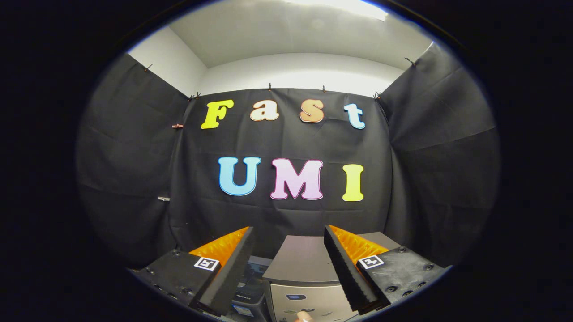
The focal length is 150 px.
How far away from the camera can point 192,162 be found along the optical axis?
1014 mm

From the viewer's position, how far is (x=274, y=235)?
2.951ft

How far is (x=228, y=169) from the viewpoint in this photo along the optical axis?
40.12 inches

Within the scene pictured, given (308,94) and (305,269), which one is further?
(308,94)

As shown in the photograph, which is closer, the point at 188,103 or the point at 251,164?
the point at 251,164

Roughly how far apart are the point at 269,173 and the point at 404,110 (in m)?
1.154

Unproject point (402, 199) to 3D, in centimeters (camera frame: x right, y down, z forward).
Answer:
(81.4, 26.8, 81.0)

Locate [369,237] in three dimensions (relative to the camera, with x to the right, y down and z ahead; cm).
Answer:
(29.7, 30.0, 42.8)

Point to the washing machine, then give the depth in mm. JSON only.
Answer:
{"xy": [301, 268], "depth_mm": 269}

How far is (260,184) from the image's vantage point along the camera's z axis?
0.995m

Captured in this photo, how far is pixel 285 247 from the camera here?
409 millimetres

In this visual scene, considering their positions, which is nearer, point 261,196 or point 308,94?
point 261,196

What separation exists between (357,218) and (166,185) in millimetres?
1539

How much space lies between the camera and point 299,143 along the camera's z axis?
3.532 feet

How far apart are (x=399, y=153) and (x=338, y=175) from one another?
53.9 cm

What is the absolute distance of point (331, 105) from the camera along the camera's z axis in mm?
1147

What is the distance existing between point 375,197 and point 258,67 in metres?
1.963

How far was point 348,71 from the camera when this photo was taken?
1.210m
